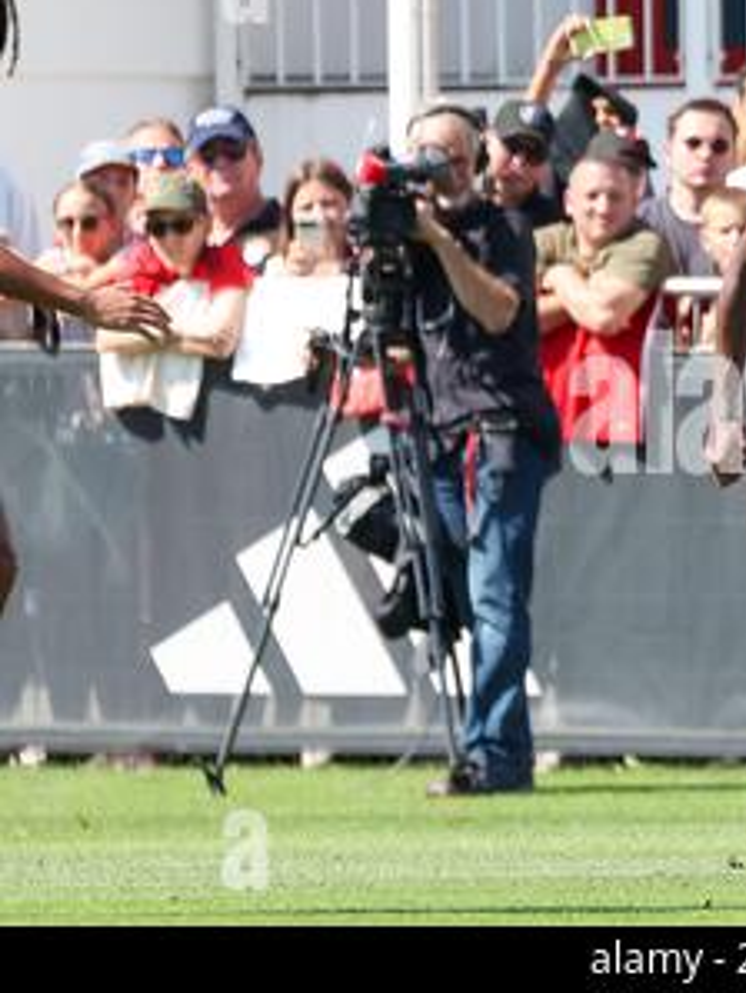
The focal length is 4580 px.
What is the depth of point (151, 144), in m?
20.078
